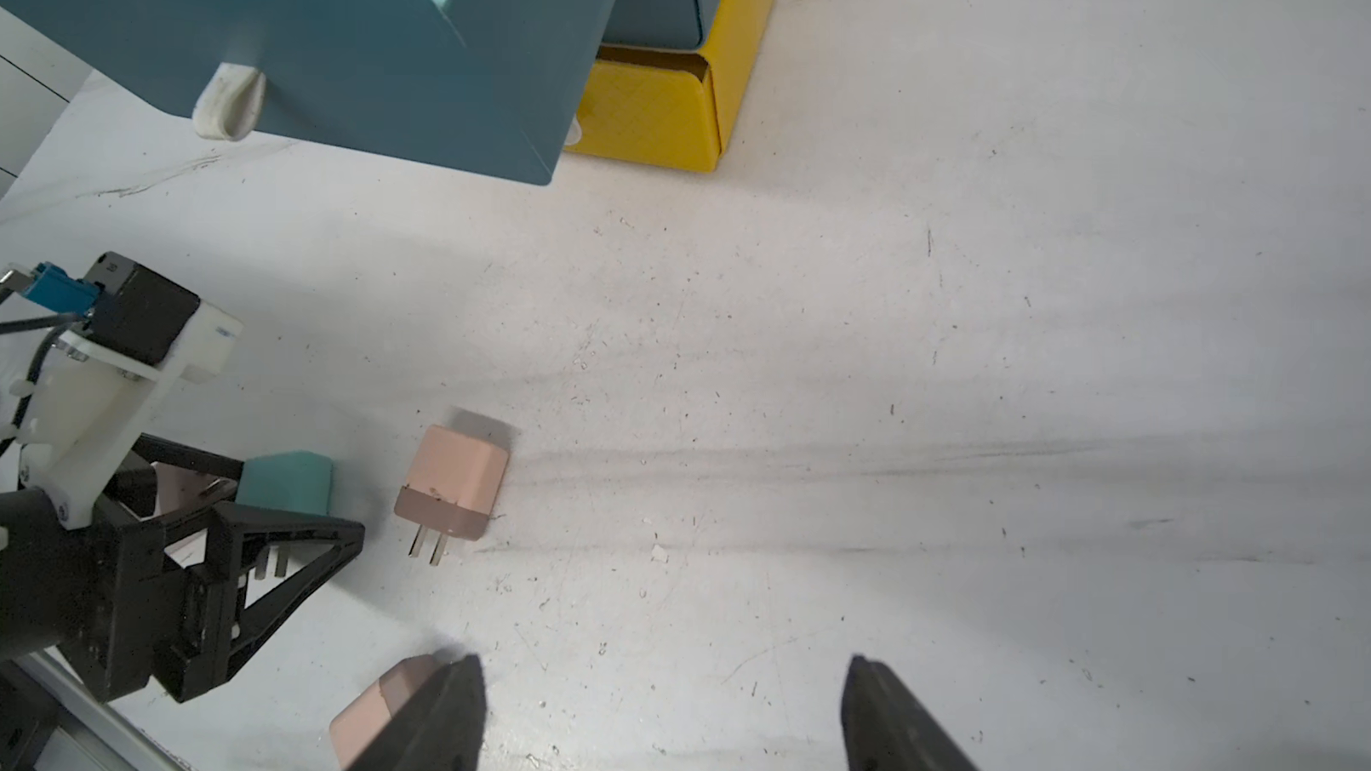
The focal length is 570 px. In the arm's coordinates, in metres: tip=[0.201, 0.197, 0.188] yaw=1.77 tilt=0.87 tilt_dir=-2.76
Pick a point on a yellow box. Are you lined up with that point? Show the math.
Yellow box: pixel (658, 110)
Going straight down, the gripper lands at: (749, 647)
Offset right in the picture ≈ -0.033 m
Offset up in the picture ≈ 0.240 m
Picture right, in the arm's axes = (cos(yaw), sin(yaw)) = (cos(1.77), sin(1.77)) = (-0.198, 0.980)
Picture up, in the arm's axes = (-sin(yaw), cos(yaw)) = (-0.980, -0.198)
Move = offset right × picture right + offset up × picture up = -0.033 × (-0.198, 0.980) + 0.240 × (-0.980, -0.198) = (-0.229, -0.080) m
Goal = tip + move = (0.201, 0.197) + (-0.229, -0.080) = (-0.028, 0.117) m
Distance to move = √((-0.229)² + (-0.080)²) = 0.243 m
Lined up (within 0.02 m)? 0.243 ≥ 0.02, so no
